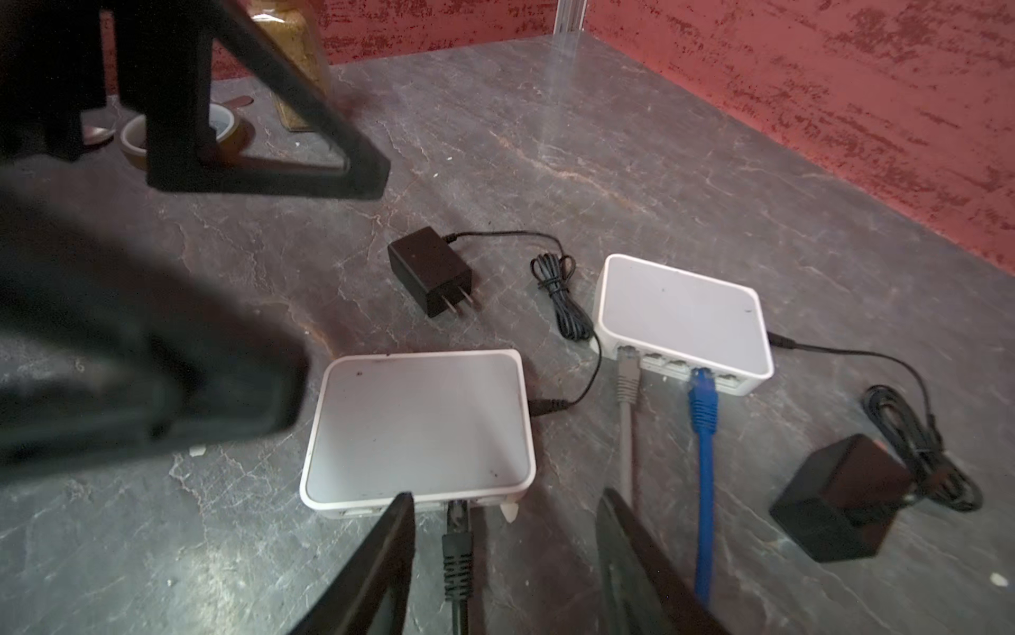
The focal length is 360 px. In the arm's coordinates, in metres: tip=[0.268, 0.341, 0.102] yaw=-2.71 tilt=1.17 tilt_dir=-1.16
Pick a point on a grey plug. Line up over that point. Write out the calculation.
Grey plug: at (626, 374)
Spot straight below the gripper: (487, 561)
Error right in the image ≈ 0.077 m
Error up in the image ≈ 0.082 m
Image right, in the arm's axes = (cos(yaw), sin(yaw)) = (cos(-2.71), sin(-2.71)) = (-0.908, -0.418)
Image up, in the arm's axes = (-sin(yaw), cos(yaw)) = (0.418, -0.908)
Move = error right × image right + error up × image up = 0.077 × (-0.908, -0.418) + 0.082 × (0.418, -0.908) = (-0.036, -0.107) m
New position = tip + move = (0.268, 0.341) + (-0.036, -0.107) = (0.232, 0.234) m
Length of the move = √((-0.036)² + (-0.107)²) = 0.113 m
Already lined up (within 0.02 m)? 0.113 ≥ 0.02, so no
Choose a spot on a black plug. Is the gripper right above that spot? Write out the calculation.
Black plug: at (457, 527)
Spot straight below the gripper: (487, 561)
Error right in the image ≈ -0.014 m
Error up in the image ≈ 0.010 m
Image right, in the arm's axes = (cos(yaw), sin(yaw)) = (cos(-2.71), sin(-2.71)) = (-0.908, -0.418)
Image up, in the arm's axes = (-sin(yaw), cos(yaw)) = (0.418, -0.908)
Move = error right × image right + error up × image up = -0.014 × (-0.908, -0.418) + 0.010 × (0.418, -0.908) = (0.017, -0.003) m
New position = tip + move = (0.268, 0.341) + (0.017, -0.003) = (0.285, 0.338) m
Length of the move = √(0.017² + (-0.003)²) = 0.017 m
Lined up (within 0.02 m)? 0.017 < 0.02, so yes
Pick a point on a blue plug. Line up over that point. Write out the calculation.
Blue plug: at (704, 395)
Spot straight below the gripper: (487, 561)
Error right in the image ≈ 0.121 m
Error up in the image ≈ 0.072 m
Image right, in the arm's axes = (cos(yaw), sin(yaw)) = (cos(-2.71), sin(-2.71)) = (-0.908, -0.418)
Image up, in the arm's axes = (-sin(yaw), cos(yaw)) = (0.418, -0.908)
Move = error right × image right + error up × image up = 0.121 × (-0.908, -0.418) + 0.072 × (0.418, -0.908) = (-0.080, -0.116) m
New position = tip + move = (0.268, 0.341) + (-0.080, -0.116) = (0.188, 0.225) m
Length of the move = √((-0.080)² + (-0.116)²) = 0.141 m
Already lined up (within 0.02 m)? 0.141 ≥ 0.02, so no
